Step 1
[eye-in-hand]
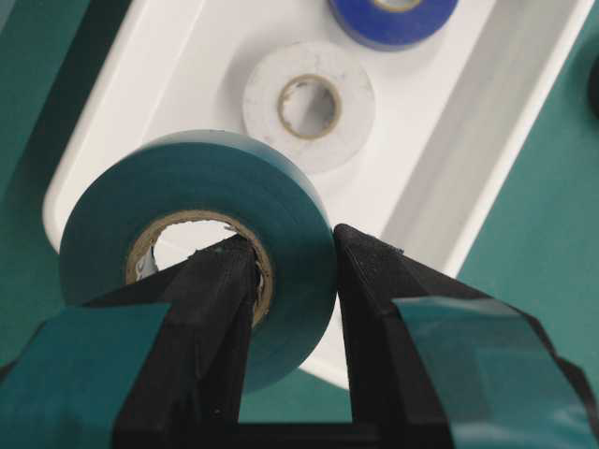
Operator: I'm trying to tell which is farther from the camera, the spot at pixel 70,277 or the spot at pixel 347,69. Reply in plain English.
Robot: The spot at pixel 347,69, I'd say.
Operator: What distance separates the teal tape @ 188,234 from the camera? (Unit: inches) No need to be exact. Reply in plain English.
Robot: It's about 15 inches away.
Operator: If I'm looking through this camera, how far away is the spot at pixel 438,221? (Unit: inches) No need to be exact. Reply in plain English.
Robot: About 14 inches.
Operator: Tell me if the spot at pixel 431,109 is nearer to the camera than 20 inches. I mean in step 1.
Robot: Yes
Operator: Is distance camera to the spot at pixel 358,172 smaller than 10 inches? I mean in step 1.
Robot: No
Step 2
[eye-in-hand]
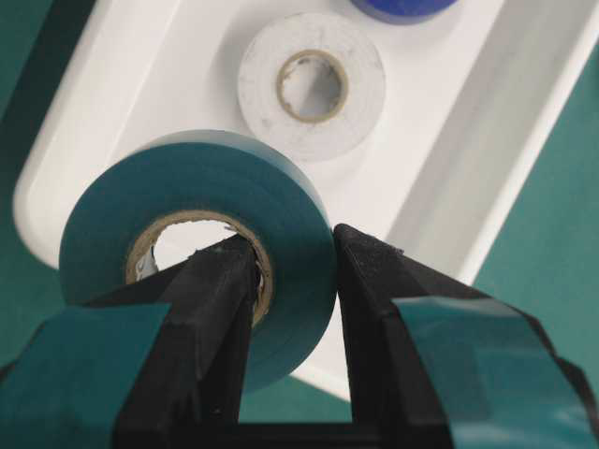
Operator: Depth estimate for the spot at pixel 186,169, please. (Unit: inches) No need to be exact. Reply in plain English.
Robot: Maybe 6 inches.
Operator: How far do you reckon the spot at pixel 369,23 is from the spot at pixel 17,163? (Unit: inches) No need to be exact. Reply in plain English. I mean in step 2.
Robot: Just about 8 inches.
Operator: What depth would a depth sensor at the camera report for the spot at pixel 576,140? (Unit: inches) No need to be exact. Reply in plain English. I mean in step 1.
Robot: Somewhere near 15 inches.
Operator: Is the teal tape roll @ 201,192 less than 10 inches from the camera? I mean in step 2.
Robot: Yes
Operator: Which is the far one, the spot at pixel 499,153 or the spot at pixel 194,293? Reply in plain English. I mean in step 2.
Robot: I think the spot at pixel 499,153.
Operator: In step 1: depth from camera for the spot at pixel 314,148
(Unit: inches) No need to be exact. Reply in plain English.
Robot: About 14 inches.
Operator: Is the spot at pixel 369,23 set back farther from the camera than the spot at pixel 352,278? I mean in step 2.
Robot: Yes
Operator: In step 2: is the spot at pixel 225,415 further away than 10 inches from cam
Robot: No
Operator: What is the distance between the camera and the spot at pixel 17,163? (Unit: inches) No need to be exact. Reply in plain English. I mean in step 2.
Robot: It's roughly 13 inches from the lens.
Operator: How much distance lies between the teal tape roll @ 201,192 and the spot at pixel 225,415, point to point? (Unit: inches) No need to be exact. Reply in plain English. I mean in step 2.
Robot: The distance is about 2 inches.
